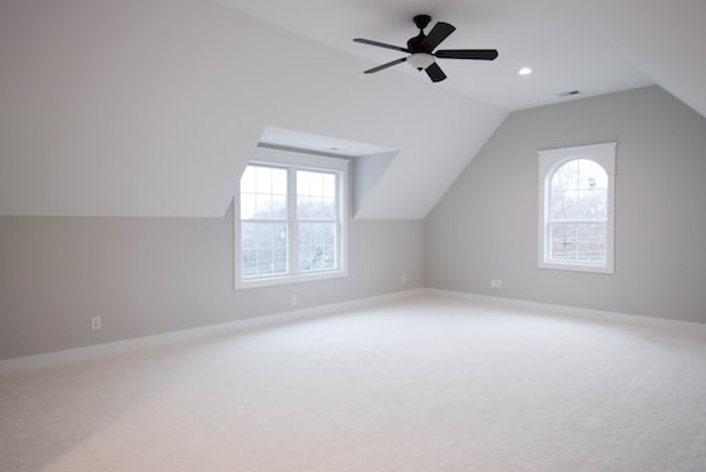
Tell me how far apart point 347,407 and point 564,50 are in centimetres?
373

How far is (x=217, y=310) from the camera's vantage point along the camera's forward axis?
5.20 m

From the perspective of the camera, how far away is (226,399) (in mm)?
3295

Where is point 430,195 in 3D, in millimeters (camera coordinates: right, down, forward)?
(1271, -667, 7366)

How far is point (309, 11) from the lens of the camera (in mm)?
3450

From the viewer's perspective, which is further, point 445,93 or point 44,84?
point 445,93

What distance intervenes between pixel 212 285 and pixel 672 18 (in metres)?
4.62

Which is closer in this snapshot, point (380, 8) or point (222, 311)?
point (380, 8)

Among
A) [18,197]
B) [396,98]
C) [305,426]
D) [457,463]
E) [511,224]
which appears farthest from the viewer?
[511,224]

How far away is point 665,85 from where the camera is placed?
4209mm

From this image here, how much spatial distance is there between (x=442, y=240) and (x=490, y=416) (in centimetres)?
476

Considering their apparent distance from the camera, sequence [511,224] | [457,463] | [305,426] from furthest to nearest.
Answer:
[511,224] → [305,426] → [457,463]

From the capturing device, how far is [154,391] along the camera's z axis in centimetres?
346

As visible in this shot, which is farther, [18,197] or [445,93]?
[445,93]

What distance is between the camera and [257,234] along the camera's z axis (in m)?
5.70

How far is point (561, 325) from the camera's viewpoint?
552 cm

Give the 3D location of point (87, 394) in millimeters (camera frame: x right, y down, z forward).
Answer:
(-1991, 1188, 3374)

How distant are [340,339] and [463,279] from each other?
3.10 metres

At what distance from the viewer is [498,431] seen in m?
2.81

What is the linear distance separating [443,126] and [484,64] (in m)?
1.50

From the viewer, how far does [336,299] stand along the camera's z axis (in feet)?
21.5

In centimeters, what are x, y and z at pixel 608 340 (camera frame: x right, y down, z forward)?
(276, 113, 486)

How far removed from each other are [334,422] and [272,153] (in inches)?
145
